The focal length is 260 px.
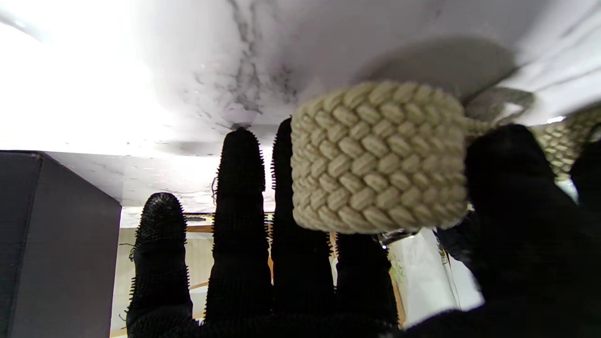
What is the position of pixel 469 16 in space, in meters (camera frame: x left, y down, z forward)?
(-0.045, -0.040, 0.066)

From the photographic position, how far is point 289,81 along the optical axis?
0.086 m

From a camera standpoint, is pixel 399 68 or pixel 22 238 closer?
pixel 399 68

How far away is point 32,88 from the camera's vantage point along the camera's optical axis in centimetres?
7.8

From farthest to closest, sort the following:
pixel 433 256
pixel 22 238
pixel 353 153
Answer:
pixel 433 256, pixel 22 238, pixel 353 153

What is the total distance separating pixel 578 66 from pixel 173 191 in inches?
9.75

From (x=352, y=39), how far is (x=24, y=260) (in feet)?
0.521

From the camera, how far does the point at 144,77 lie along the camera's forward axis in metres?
0.079

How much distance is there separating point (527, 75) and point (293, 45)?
0.290 feet

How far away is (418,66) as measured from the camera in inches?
3.31

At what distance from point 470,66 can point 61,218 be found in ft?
0.671

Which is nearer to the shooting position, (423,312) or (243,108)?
(243,108)

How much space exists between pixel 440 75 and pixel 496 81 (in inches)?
1.02

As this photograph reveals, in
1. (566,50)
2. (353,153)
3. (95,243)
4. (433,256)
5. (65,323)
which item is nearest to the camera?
(353,153)

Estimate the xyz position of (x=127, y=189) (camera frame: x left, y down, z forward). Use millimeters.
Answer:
(129, 13, 196)

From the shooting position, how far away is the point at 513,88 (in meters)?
0.100

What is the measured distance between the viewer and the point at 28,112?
9.0 centimetres

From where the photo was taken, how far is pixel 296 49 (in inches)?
2.85

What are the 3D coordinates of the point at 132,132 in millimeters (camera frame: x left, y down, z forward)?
(70, -17, 111)

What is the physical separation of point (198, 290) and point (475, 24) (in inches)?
24.53

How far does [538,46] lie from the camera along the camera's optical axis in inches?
3.08

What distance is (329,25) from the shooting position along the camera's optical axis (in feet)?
0.214

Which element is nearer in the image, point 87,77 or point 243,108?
point 87,77
